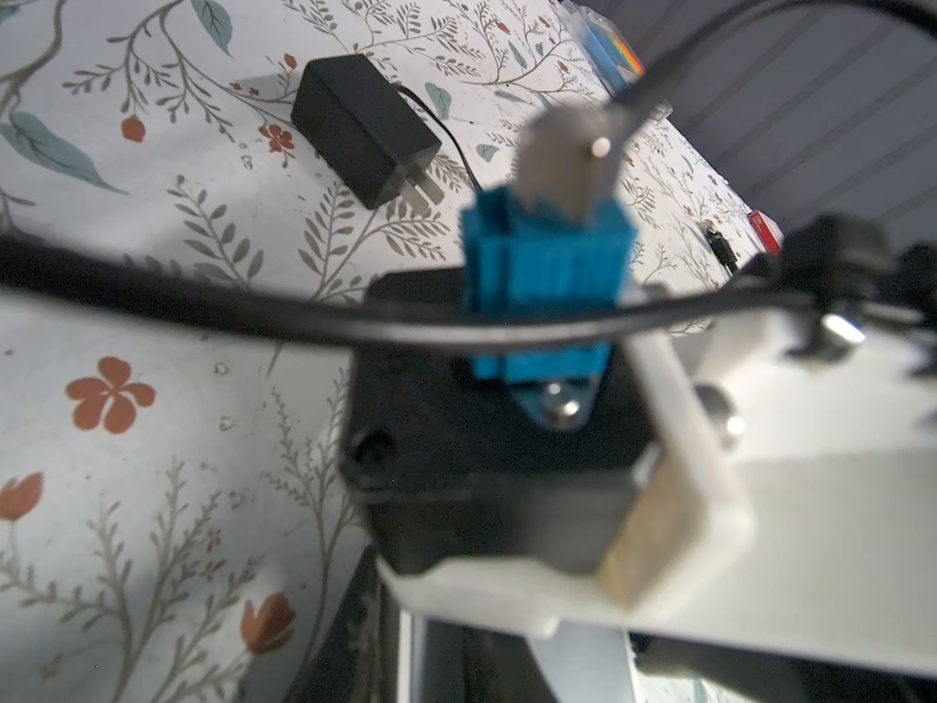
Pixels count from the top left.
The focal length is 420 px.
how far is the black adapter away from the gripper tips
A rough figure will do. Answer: About 136 mm
